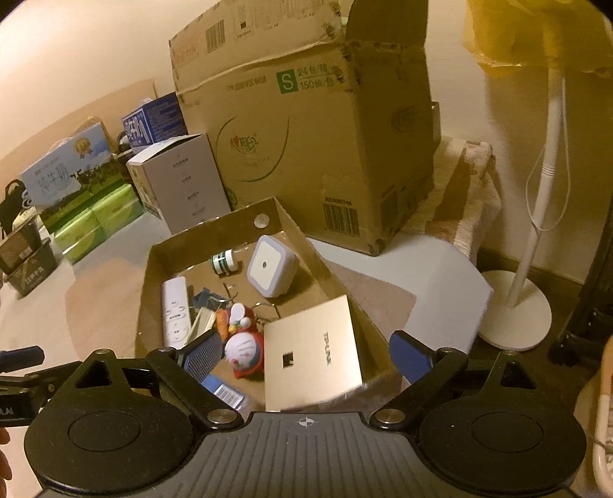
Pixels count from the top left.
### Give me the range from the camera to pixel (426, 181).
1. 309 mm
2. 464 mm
2.

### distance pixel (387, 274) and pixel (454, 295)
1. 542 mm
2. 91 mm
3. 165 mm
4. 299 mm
2.

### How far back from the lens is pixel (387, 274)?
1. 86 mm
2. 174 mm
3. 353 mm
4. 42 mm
3.

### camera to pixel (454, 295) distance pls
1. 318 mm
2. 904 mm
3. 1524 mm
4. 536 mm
1.

